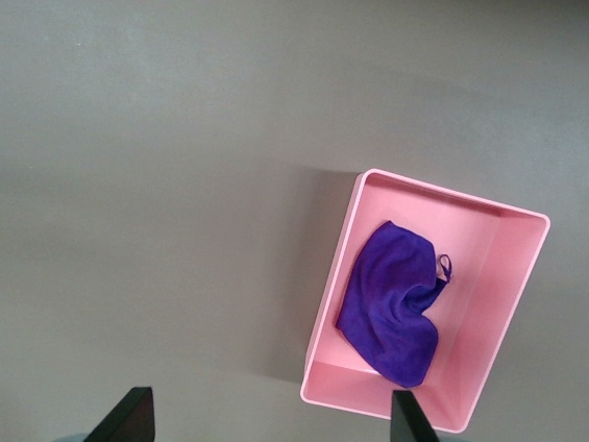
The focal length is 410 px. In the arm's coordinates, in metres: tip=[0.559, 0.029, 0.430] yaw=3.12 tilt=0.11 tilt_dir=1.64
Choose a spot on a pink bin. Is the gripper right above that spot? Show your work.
Pink bin: at (327, 301)
Spot straight below the gripper: (290, 227)
Gap right in the image ~ 0.048 m
Gap up in the image ~ -0.083 m
Image right, in the arm's axes = (cos(yaw), sin(yaw)) = (cos(3.12), sin(3.12)) = (-1.000, 0.022)
Image up, in the arm's axes = (-sin(yaw), cos(yaw)) = (-0.022, -1.000)
Move = gap right * image right + gap up * image up = 0.048 * (-1.000, 0.022) + (-0.083) * (-0.022, -1.000) = (-0.046, 0.084) m
Target = tip + move = (0.559, 0.029) + (-0.046, 0.084) = (0.513, 0.113) m
Distance to move = sqrt((-0.046)**2 + 0.084**2) = 0.096 m
Lined up (within 0.02 m)? 0.096 >= 0.02, so no
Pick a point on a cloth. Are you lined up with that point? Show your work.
Cloth: at (391, 309)
Spot straight below the gripper: (290, 227)
Gap right in the image ~ 0.144 m
Gap up in the image ~ -0.116 m
Image right, in the arm's axes = (cos(yaw), sin(yaw)) = (cos(3.12), sin(3.12)) = (-1.000, 0.022)
Image up, in the arm's axes = (-sin(yaw), cos(yaw)) = (-0.022, -1.000)
Move = gap right * image right + gap up * image up = 0.144 * (-1.000, 0.022) + (-0.116) * (-0.022, -1.000) = (-0.141, 0.119) m
Target = tip + move = (0.559, 0.029) + (-0.141, 0.119) = (0.418, 0.148) m
Distance to move = sqrt((-0.141)**2 + 0.119**2) = 0.185 m
Lined up (within 0.02 m)? 0.185 >= 0.02, so no
